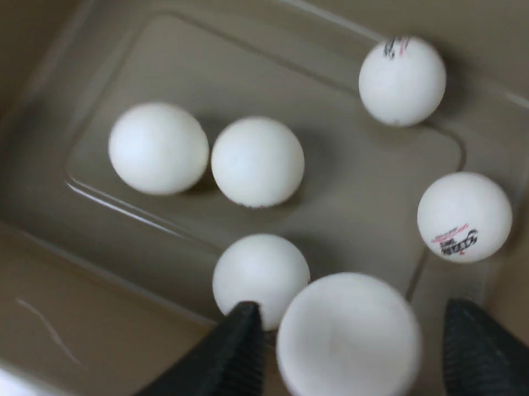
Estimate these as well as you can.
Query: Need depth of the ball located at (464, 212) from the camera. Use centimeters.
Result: roughly 20.4cm
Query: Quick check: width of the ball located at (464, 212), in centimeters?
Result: roughly 3.9cm
